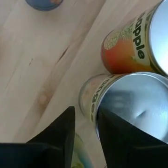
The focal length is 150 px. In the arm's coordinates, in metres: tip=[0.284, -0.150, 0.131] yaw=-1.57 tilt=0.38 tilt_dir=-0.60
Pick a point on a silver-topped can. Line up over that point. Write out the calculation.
Silver-topped can: pixel (140, 107)
Spot straight below the gripper: (63, 97)
Gap right in the image ≈ 0.043 m
Gap up in the image ≈ 0.002 m
Image right, in the arm's axes = (cos(yaw), sin(yaw)) = (cos(-1.57), sin(-1.57)) = (0.001, -1.000)
Image up, in the arm's axes = (-sin(yaw), cos(yaw)) = (1.000, 0.001)
Move = gap right × image right + gap up × image up = 0.043 × (0.001, -1.000) + 0.002 × (1.000, 0.001) = (0.002, -0.043) m
New position = tip + move = (0.284, -0.150) + (0.002, -0.043) = (0.286, -0.193) m
Distance to move = √(0.002² + (-0.043)²) = 0.043 m
Lined up before moving (within 0.02 m)? 0.043 ≥ 0.02, so no
